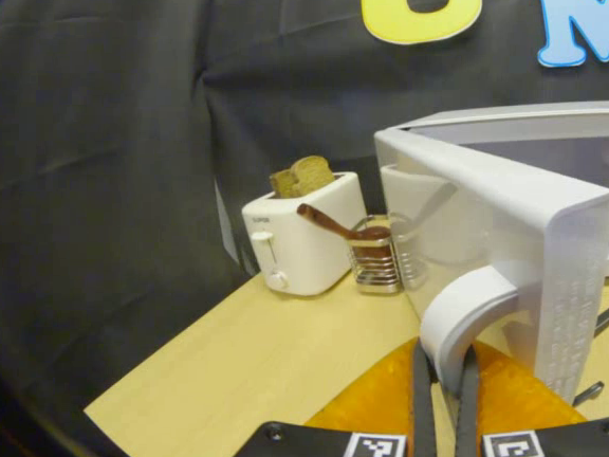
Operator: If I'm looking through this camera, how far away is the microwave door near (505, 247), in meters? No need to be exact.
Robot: It's about 0.11 m away.
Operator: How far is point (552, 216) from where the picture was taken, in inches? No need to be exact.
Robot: 3 in from the camera.
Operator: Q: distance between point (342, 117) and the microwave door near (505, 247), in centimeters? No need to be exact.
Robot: roughly 76 cm
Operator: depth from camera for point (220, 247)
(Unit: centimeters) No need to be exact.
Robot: It's about 101 cm away.
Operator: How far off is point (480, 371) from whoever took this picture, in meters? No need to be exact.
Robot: Point (480, 371) sits about 0.10 m away.
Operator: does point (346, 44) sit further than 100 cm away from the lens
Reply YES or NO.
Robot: NO
